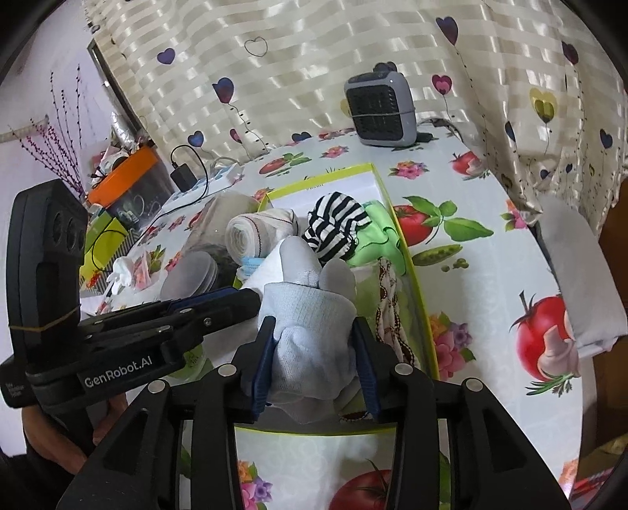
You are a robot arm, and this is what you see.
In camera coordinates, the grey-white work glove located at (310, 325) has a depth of 0.101 m.
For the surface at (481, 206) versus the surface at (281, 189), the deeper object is the surface at (281, 189).
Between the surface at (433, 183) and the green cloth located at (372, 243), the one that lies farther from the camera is the surface at (433, 183).
